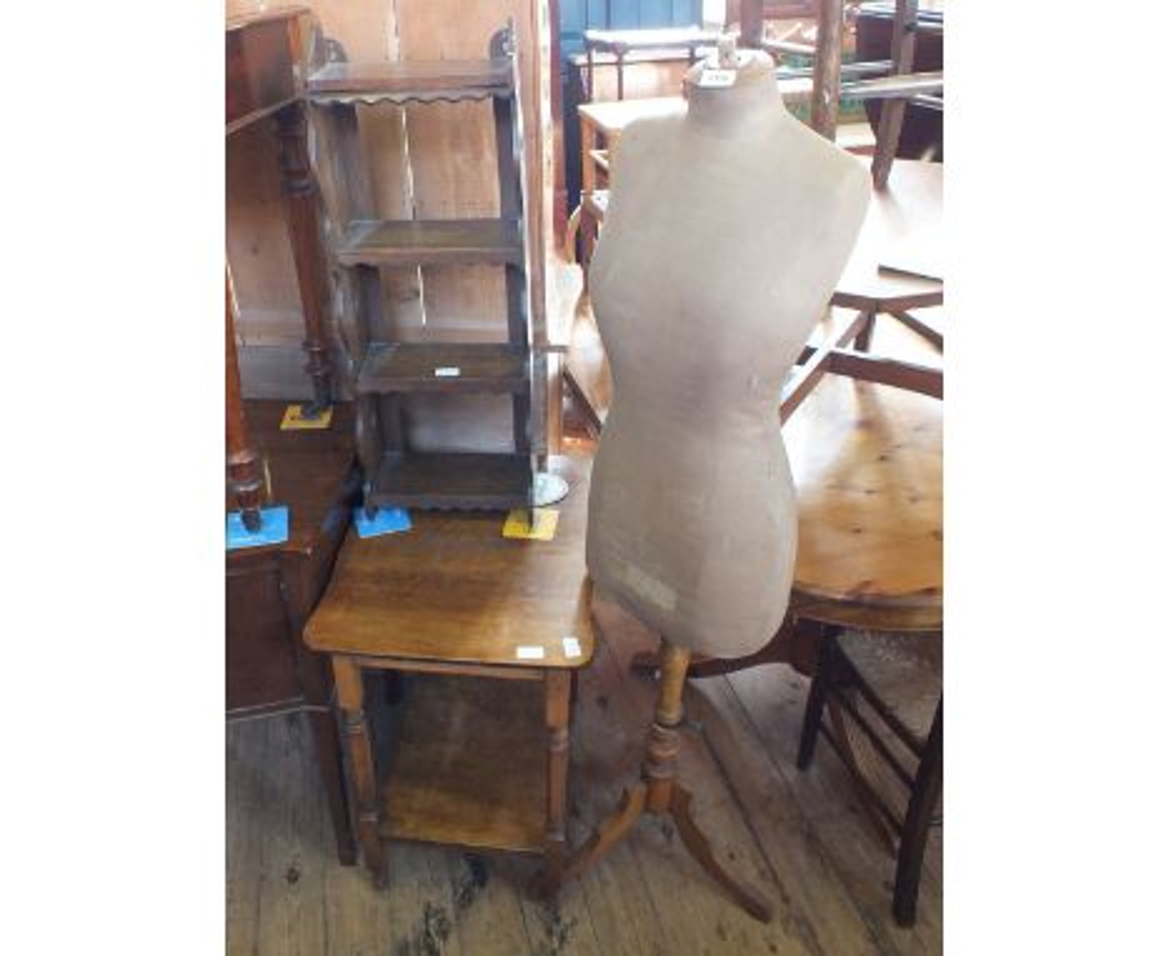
Looking at the wooden table in background at pixel (446, 644), how wide is it? roughly 0.45 metres
Does the vintage wooden furniture at pixel (434, 249) measure wider than 0.4 metres across? no
Is the fabric covered mannequin at pixel (711, 351) or the dark wooden cabinet at pixel (291, 586) the nearer one? the fabric covered mannequin
how far apart the dark wooden cabinet at pixel (291, 586) and the wooden table in background at pixel (446, 644) roughly 0.28 metres
How far off is the wooden table in background at pixel (446, 644) from whoever took this picture? roughly 2.10 metres
